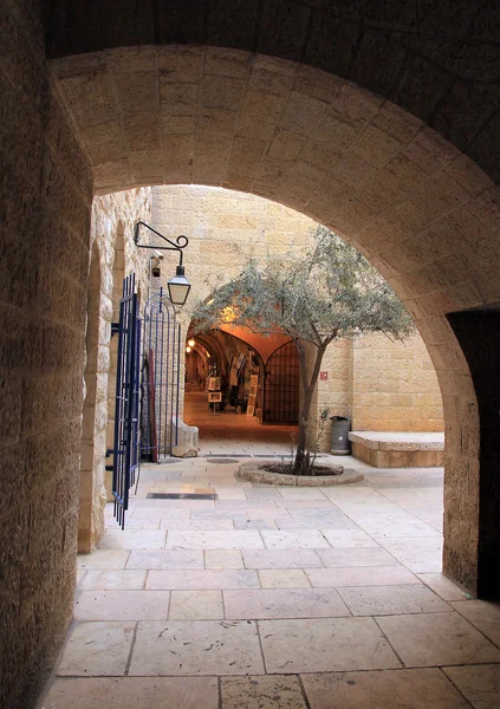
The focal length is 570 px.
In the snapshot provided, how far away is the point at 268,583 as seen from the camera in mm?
3654

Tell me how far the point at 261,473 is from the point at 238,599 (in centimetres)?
392

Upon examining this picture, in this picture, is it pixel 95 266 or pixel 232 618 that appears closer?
pixel 232 618

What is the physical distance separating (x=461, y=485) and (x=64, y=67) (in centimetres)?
317

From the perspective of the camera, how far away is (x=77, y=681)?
2422mm

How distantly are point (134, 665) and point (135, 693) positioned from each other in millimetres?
230

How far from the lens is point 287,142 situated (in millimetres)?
2744

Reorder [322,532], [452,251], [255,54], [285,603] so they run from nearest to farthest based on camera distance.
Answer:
[255,54], [452,251], [285,603], [322,532]

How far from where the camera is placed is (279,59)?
2045 mm

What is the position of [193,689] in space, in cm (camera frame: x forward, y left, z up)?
(239, 24, -141)

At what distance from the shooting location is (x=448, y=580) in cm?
374

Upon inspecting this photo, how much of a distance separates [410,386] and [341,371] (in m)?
1.23

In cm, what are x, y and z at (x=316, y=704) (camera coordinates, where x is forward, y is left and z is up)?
(229, -27, -141)

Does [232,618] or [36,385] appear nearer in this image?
[36,385]

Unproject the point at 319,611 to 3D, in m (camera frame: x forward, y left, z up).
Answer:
(3.22, -0.40, -1.46)

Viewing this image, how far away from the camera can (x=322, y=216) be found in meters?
3.54

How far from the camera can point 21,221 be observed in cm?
186

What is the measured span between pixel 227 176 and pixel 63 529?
214 cm

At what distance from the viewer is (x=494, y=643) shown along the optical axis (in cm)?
287

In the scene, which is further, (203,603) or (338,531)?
(338,531)

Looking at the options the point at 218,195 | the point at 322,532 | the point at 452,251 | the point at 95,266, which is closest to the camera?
the point at 452,251

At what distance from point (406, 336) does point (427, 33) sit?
615 cm

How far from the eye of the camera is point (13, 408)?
1.82m
